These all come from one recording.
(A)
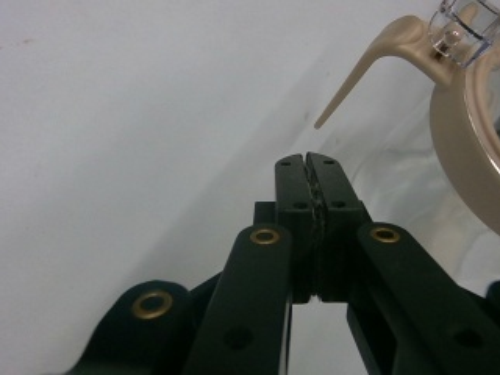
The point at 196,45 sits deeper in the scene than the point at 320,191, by eleven centimetres.
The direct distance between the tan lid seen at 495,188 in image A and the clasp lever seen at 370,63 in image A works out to six centimetres.
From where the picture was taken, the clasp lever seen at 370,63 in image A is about twelve centimetres away.
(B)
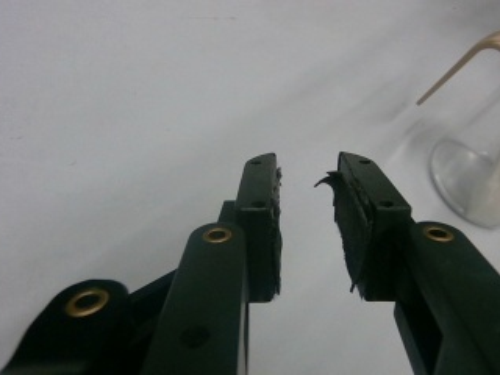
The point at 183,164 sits twenty-one centimetres from the camera.
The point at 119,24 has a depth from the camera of twenty-five centimetres.
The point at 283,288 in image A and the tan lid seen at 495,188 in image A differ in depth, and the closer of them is the point at 283,288 in image A.
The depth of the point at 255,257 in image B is eight centimetres.
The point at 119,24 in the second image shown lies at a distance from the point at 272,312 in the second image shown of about twenty-two centimetres.
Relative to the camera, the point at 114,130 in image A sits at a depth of eighteen centimetres.
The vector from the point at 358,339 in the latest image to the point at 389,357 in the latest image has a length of two centimetres.
